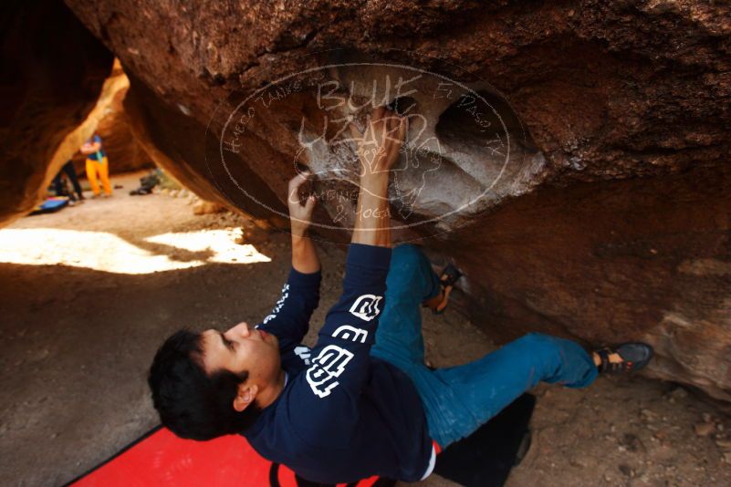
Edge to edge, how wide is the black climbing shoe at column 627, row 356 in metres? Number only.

0.10

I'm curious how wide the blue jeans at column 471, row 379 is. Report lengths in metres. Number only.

0.45

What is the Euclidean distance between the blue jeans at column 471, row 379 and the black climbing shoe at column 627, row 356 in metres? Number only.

0.60

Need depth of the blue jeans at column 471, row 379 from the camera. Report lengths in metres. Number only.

1.75

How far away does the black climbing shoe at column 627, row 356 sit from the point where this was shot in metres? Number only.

1.94

